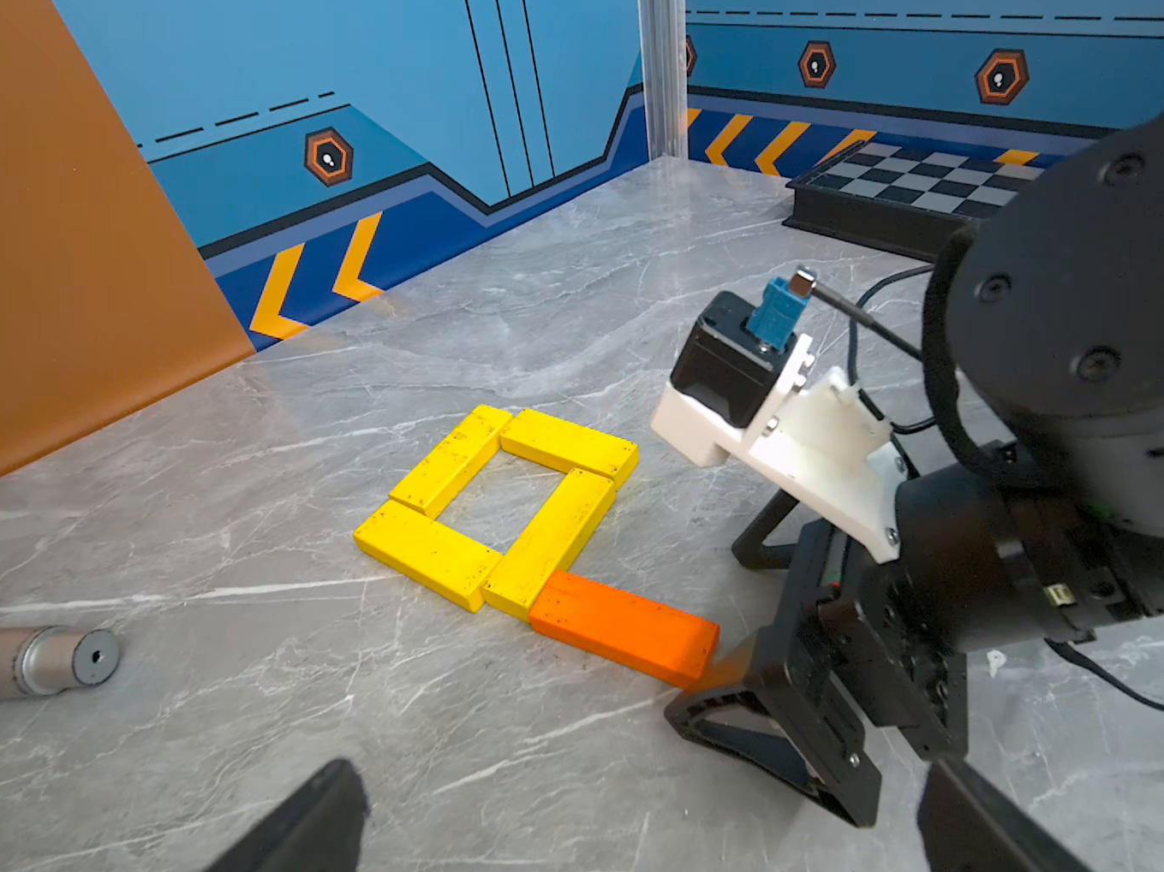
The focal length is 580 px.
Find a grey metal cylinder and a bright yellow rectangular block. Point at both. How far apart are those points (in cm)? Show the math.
Grey metal cylinder: at (43, 672), depth ≈ 27.2 cm
Bright yellow rectangular block: at (563, 525), depth ≈ 32.3 cm
Gap across the image ≈ 24.6 cm
Depth gap = 32.3 - 27.2 = 5.1 cm
Total distance = √(gap across the image² + depth gap²) = √(24.6² + 5.1²) = 25.1 cm
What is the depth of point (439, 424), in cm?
42.0
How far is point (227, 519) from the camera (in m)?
0.366
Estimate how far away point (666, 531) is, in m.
0.334
